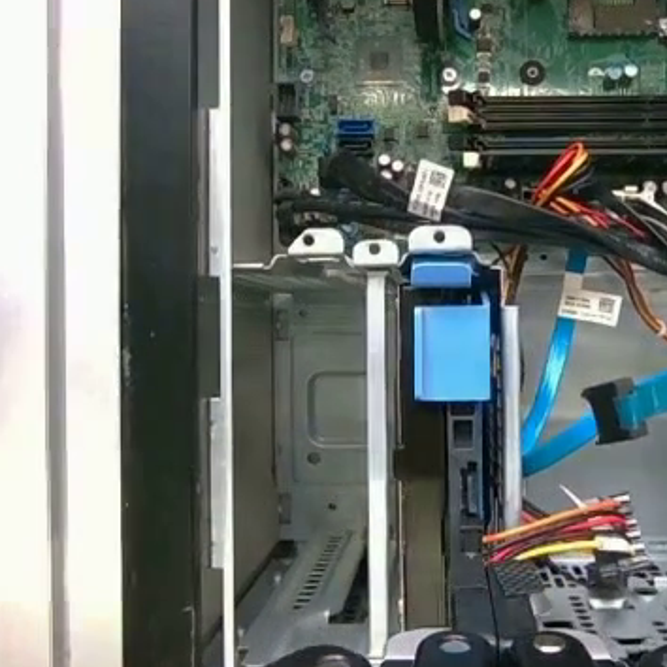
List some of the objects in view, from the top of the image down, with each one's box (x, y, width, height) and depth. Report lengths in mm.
- metal drive bracket: [407, 224, 66, 30], 208 mm
- metal drive bracket: [288, 228, 59, 32], 205 mm
- metal drive bracket: [352, 239, 47, 30], 206 mm
- metal drive bracket: [366, 269, 33, 390], 209 mm

